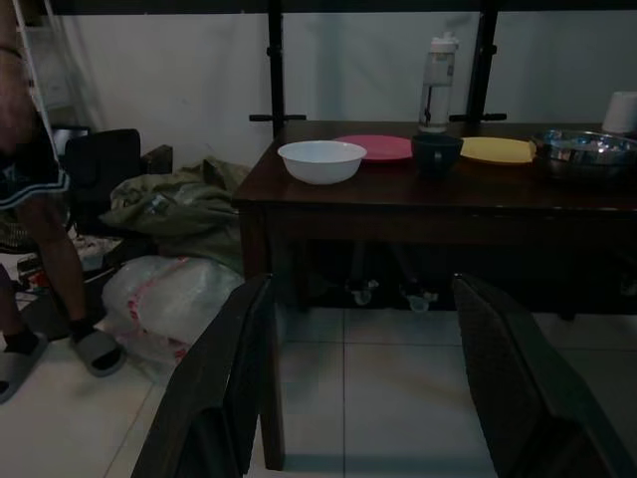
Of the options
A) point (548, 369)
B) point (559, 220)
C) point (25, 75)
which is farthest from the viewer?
point (25, 75)

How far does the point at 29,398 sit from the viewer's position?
109.8 cm

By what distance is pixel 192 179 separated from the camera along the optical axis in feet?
4.68

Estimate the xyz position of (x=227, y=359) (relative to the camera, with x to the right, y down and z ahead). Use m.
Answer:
(-0.017, 0.023, 0.073)

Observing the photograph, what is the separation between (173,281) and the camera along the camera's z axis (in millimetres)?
1093

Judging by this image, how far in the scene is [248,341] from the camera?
0.08 meters

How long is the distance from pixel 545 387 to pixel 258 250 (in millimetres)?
604

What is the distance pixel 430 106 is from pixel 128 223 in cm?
93.8

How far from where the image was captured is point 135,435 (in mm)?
991

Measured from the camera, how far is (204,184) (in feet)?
4.66

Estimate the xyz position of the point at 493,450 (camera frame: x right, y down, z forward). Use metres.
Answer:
(0.035, 0.044, 0.082)

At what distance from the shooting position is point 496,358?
8.2 centimetres

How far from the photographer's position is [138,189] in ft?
4.43

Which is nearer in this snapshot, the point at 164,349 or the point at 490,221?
the point at 490,221

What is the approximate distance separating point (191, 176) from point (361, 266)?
685mm

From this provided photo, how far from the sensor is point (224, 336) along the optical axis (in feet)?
0.26

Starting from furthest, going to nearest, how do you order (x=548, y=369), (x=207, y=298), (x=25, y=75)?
(x=207, y=298), (x=25, y=75), (x=548, y=369)

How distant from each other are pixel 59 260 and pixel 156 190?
0.38 metres

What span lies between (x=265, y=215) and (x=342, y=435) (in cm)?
65.6

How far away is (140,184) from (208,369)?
1.43 meters

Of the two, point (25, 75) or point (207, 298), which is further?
point (207, 298)

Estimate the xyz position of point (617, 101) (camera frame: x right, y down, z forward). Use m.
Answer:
(0.761, -0.347, 1.042)
